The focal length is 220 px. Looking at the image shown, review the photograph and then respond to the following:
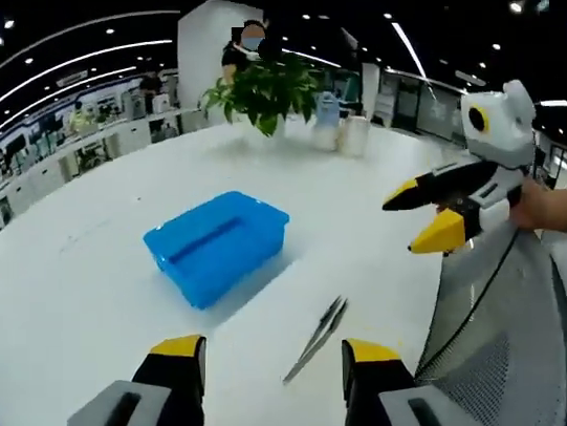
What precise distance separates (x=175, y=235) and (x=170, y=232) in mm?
10

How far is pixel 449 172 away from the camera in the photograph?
0.175 meters

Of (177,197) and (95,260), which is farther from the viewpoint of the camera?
(177,197)

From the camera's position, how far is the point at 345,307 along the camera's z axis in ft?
0.767

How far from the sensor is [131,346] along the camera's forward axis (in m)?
0.166

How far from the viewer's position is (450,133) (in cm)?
439.9

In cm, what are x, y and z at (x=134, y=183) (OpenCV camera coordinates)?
(-41.3, -9.2, 51.3)

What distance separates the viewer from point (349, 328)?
0.210 metres

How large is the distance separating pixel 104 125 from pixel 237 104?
419.6 centimetres

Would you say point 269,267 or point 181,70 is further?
point 181,70

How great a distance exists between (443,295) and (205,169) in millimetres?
605

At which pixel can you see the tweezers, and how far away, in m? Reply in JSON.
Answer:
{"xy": [317, 339], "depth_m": 0.200}

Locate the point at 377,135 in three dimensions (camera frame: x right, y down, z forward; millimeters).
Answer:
(522, -433, 1096)

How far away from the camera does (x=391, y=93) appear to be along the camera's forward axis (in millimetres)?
4867

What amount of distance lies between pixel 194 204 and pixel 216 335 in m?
0.286

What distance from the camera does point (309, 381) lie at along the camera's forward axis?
0.527 feet

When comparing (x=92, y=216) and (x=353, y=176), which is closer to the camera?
(x=92, y=216)

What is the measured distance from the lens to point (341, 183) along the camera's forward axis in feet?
1.706
